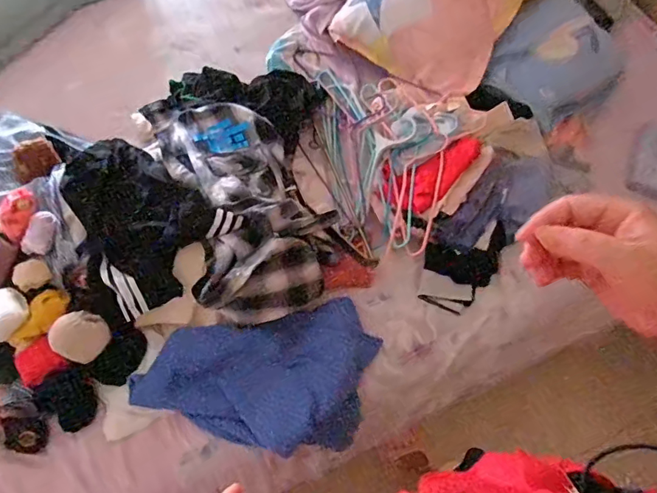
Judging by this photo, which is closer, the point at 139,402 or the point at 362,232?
the point at 139,402

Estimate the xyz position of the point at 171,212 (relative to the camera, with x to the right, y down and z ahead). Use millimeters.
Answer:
(-290, -62, 890)

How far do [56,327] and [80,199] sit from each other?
23.5cm

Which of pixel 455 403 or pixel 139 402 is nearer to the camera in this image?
pixel 139 402

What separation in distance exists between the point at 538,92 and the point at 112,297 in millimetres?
1007

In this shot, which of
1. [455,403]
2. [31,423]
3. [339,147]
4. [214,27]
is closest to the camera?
[31,423]

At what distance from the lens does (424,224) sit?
3.242ft

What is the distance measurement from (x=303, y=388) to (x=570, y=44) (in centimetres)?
98.9

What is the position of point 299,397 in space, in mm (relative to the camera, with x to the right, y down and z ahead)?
(-54, 282, 902)

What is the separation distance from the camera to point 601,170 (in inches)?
46.86

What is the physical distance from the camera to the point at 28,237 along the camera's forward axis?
855 millimetres

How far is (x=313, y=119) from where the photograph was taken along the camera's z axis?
115.6cm

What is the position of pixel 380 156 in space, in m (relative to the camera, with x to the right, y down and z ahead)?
(0.115, -0.198, 1.062)

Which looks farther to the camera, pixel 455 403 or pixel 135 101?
pixel 135 101

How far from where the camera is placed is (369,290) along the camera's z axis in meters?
0.96

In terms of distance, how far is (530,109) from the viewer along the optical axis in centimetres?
105.3

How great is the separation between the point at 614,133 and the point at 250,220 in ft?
2.92

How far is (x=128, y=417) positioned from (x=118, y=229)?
0.33 metres

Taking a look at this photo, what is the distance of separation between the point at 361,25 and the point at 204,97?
40.4 centimetres

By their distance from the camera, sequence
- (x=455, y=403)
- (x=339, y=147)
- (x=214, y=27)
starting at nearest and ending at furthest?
(x=455, y=403) < (x=339, y=147) < (x=214, y=27)

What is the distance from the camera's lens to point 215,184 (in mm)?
911

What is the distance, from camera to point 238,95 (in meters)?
1.10

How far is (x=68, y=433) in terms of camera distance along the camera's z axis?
0.83 m
